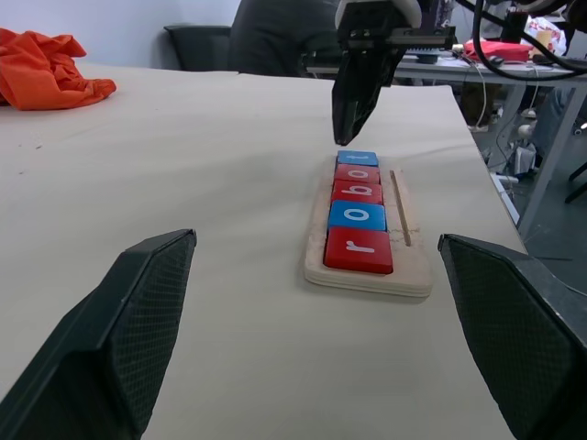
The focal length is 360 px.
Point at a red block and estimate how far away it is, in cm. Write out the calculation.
Position in the image: (353, 249)
Opposite edges: (327, 247), (391, 253)
Size in the image = √((391 − 327)² + (253 − 247)²) = 64 px
Real size ≈ 3.2 cm
Distance = focal length × real size / size in the image = 360 × 3.2 / 64 = 18.0 cm
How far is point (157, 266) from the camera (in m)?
0.07
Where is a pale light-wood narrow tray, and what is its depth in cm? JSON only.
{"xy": [410, 280], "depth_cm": 16.8}
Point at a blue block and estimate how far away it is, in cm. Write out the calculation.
Position in the image: (349, 214)
Opposite edges: (331, 214), (385, 217)
Size in the image = √((385 − 331)² + (217 − 214)²) = 54 px
Real size ≈ 3.2 cm
Distance = focal length × real size / size in the image = 360 × 3.2 / 54 = 21.3 cm
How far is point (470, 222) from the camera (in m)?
0.24
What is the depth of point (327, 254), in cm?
17.5
